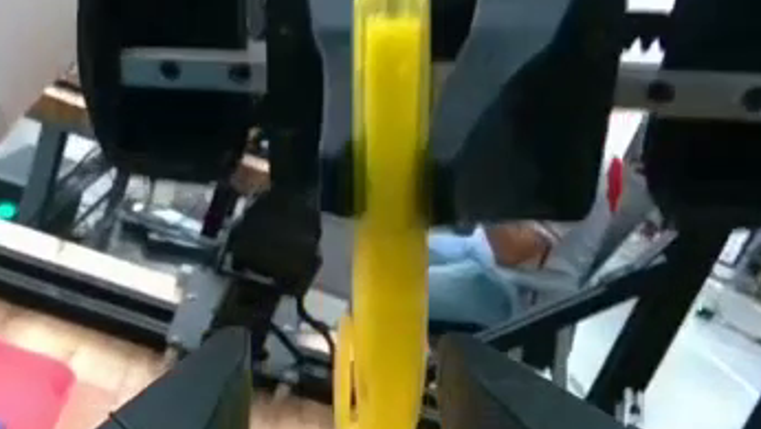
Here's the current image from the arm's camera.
Relative to the claw's center line in the wrist camera, how far up or down is the yellow marker @ 385,192 (inches)? Round it. Use a full sentence.

In the end effector frame, the vertical misalignment between the approach axis and the yellow marker @ 385,192 is 1 inch up.

